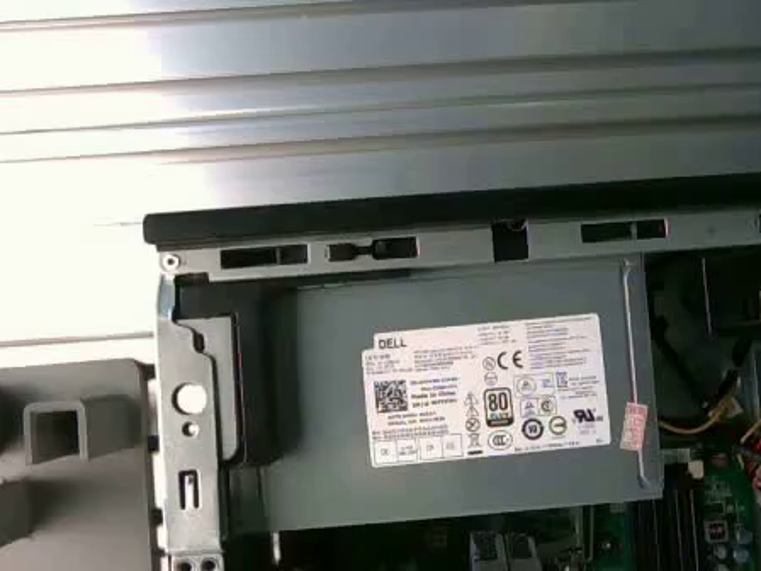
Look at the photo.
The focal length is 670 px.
How long is the grey box @ x=321, y=485 physically?
4.7 in
In the real world, how wide is the grey box @ x=321, y=485?
3.0 in
